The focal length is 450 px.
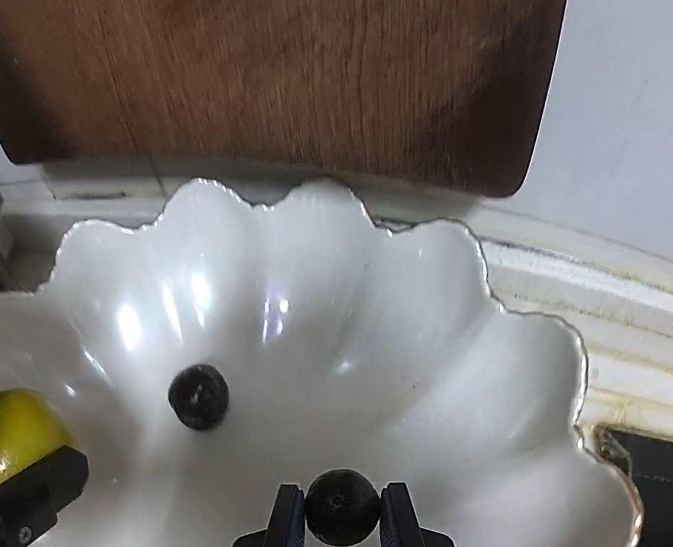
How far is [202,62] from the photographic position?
0.147m

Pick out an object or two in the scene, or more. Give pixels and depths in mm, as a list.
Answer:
- small dark fruit (341, 508): 106 mm

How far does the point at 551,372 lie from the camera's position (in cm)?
14.2

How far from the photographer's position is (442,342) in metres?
0.182

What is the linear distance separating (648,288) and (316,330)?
0.559 feet

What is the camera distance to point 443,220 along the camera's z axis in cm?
18.1

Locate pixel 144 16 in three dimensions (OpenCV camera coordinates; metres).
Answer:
(-0.068, -0.099, 0.136)

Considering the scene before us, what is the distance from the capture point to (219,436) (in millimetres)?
186

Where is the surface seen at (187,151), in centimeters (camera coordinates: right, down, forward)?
(-6.2, -5.4, 18.0)

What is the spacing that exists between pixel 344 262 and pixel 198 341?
8.1cm

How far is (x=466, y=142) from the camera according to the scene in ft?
0.462

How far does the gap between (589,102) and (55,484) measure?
226 mm

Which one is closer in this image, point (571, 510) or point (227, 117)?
point (571, 510)

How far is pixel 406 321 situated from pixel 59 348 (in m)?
0.167

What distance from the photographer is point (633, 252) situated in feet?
0.606

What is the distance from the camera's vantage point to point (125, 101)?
0.167 m

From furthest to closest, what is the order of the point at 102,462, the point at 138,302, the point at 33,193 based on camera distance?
the point at 33,193 > the point at 138,302 > the point at 102,462

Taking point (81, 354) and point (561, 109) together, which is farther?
point (81, 354)
